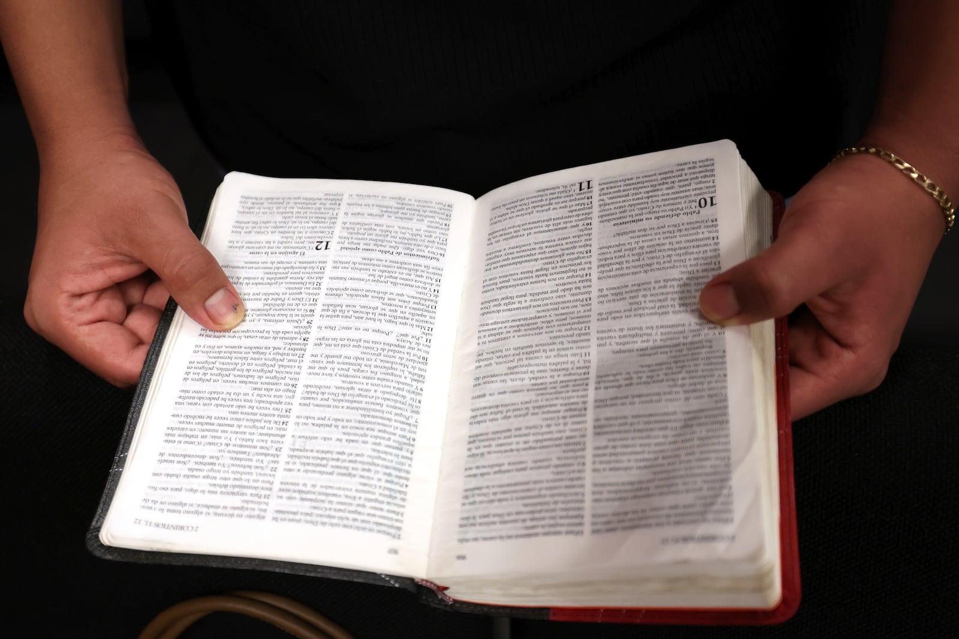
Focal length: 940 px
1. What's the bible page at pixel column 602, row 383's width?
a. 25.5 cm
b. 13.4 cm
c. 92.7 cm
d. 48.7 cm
b.
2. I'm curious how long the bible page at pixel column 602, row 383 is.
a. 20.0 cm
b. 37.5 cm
a.
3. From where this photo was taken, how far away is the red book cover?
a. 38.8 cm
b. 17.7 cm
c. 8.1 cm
a.
